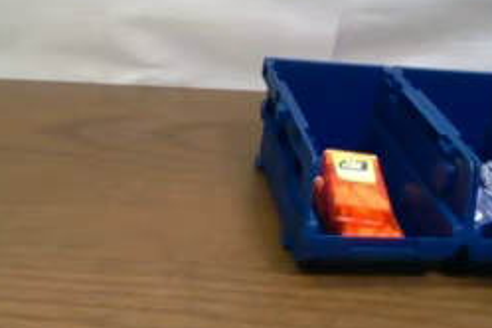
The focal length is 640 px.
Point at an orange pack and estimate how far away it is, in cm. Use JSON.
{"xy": [350, 194], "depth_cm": 39.6}
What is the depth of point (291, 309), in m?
0.369
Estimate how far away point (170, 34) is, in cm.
59.9
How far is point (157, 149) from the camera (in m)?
0.520
